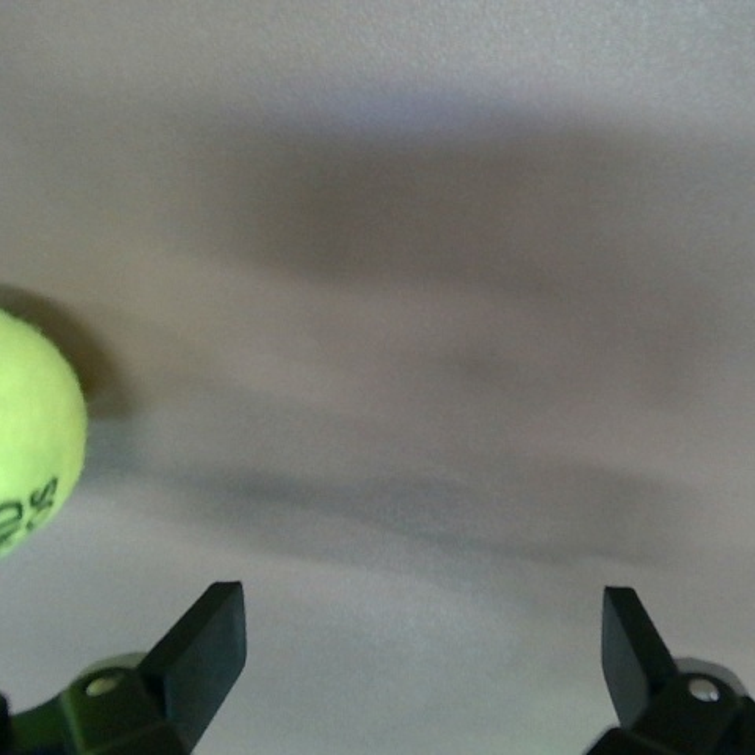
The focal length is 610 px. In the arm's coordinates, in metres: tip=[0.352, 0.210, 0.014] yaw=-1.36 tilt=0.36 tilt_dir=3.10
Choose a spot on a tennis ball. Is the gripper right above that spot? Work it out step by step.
Tennis ball: pixel (22, 401)
Where the gripper would land: (441, 535)
Offset right in the picture ≈ -0.095 m
Offset up in the picture ≈ 0.058 m
Picture right, in the arm's axes = (cos(yaw), sin(yaw)) = (cos(-1.36), sin(-1.36)) = (0.209, -0.978)
Picture up, in the arm's axes = (-sin(yaw), cos(yaw)) = (0.978, 0.209)
Move = offset right × picture right + offset up × picture up = -0.095 × (0.209, -0.978) + 0.058 × (0.978, 0.209) = (0.037, 0.105) m
Goal = tip + move = (0.352, 0.210) + (0.037, 0.105) = (0.389, 0.315) m
Distance to move = √(0.037² + 0.105²) = 0.111 m
Lined up (within 0.02 m)? 0.111 ≥ 0.02, so no
